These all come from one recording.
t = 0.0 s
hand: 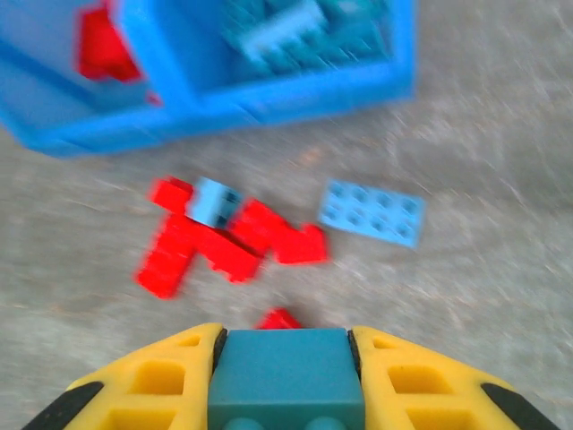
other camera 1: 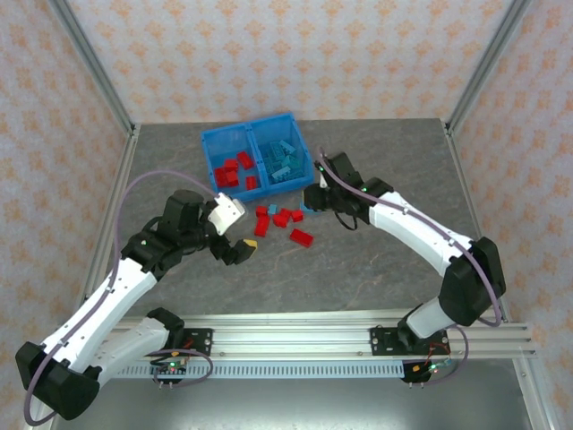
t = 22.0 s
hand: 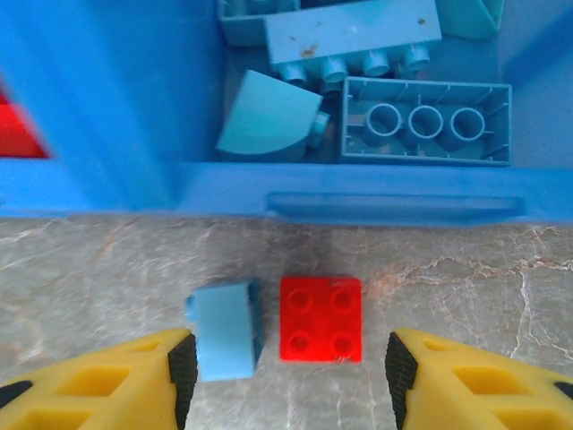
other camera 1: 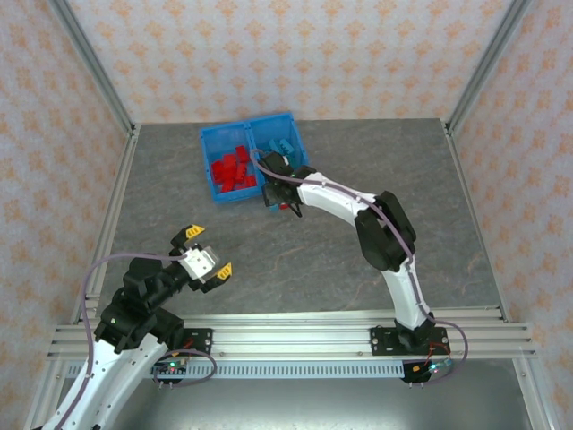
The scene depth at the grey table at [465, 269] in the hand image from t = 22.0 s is 15.3 centimeters.
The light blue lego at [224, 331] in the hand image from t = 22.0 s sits 12.2 centimeters from the camera.
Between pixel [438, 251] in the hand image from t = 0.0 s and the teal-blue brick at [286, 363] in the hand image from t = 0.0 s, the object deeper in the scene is pixel [438, 251] in the hand image from t = 0.0 s.
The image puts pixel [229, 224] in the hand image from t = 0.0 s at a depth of 26.5 centimeters.
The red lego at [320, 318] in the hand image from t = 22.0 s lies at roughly 13.2 centimeters from the camera.
